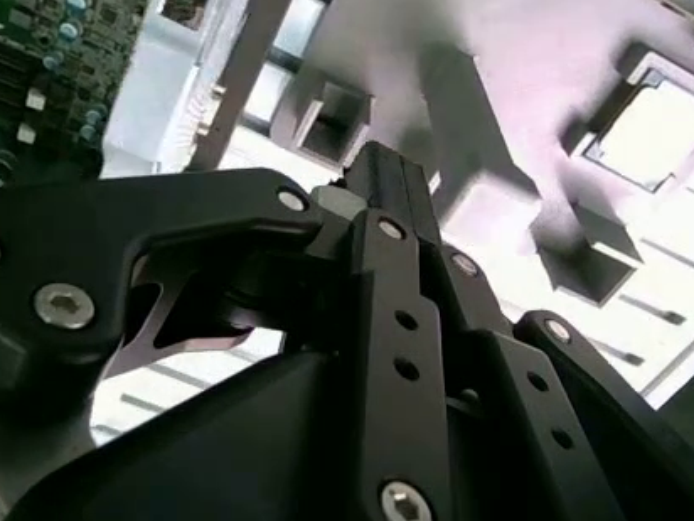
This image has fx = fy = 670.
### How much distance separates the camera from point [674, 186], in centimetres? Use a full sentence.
Looking through the camera, point [674, 186] is about 36.9 centimetres away.

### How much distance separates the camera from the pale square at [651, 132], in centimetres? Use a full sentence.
Looking through the camera, the pale square at [651, 132] is about 33.5 centimetres away.

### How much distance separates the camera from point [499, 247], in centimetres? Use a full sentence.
Looking through the camera, point [499, 247] is about 22.8 centimetres away.

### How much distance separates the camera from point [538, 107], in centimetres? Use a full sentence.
Looking through the camera, point [538, 107] is about 34.6 centimetres away.

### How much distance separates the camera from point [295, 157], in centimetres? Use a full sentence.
Looking through the camera, point [295, 157] is about 37.2 centimetres away.

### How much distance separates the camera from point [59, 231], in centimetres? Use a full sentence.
Looking through the camera, point [59, 231] is about 8.2 centimetres away.

